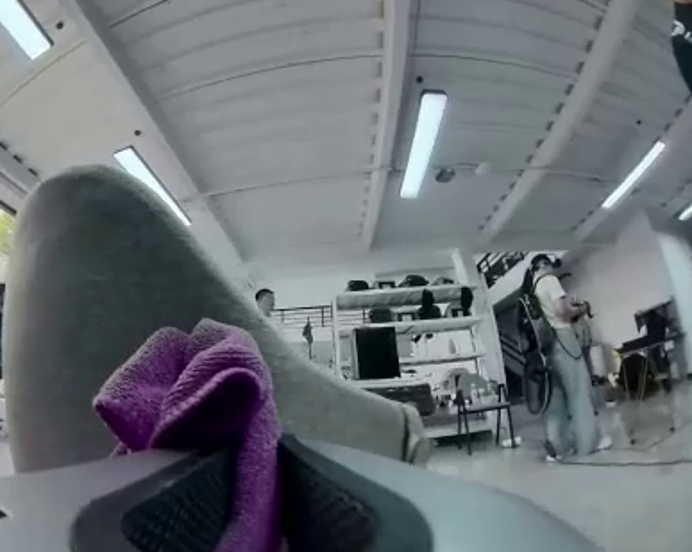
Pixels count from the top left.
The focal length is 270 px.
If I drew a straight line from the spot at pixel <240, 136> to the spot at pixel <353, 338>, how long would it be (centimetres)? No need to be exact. Close to 222 cm.
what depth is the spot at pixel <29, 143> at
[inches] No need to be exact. It's roughly 56 in from the lens.
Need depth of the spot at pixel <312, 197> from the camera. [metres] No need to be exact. Looks like 3.37 m.
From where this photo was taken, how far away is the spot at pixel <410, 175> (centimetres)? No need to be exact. Around 272 cm.
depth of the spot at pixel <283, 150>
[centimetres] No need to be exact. 264 cm, roughly.
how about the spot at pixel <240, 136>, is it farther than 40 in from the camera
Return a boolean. true
